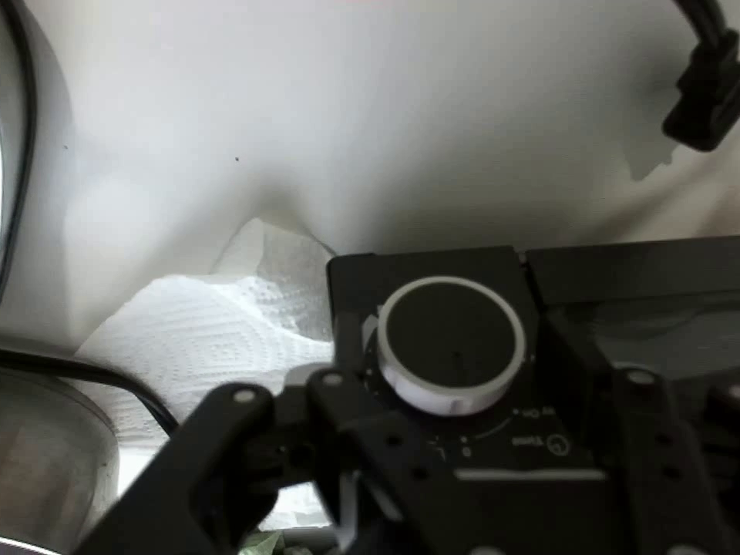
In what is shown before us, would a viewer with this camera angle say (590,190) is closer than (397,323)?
No

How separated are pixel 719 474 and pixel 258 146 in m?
0.160

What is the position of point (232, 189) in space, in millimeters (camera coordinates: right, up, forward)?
(-51, 32, 206)

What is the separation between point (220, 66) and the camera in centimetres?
17.5

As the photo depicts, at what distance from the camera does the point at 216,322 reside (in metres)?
0.231

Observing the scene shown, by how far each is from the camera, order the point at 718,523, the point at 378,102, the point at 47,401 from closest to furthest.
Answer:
the point at 718,523 < the point at 378,102 < the point at 47,401

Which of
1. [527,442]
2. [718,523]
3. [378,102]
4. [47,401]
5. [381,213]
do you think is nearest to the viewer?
[718,523]

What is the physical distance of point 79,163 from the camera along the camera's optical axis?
192 mm

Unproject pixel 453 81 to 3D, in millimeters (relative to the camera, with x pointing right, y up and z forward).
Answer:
(27, 65, 188)

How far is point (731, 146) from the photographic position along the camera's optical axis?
0.723ft

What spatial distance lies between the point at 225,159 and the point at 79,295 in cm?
9.3

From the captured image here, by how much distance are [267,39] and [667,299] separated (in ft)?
0.493

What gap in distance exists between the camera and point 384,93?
0.188 m

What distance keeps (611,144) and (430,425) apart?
13.0cm

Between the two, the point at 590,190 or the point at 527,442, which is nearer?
the point at 527,442

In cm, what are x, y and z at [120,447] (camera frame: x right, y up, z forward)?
(-13.6, -9.3, 30.4)

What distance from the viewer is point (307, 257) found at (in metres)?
0.218

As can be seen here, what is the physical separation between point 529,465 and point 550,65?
12.6cm

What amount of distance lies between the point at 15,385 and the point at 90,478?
54mm

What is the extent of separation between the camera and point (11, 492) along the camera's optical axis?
0.217 m

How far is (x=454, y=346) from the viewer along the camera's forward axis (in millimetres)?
157

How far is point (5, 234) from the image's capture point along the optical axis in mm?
167

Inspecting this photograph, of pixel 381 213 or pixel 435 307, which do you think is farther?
pixel 381 213
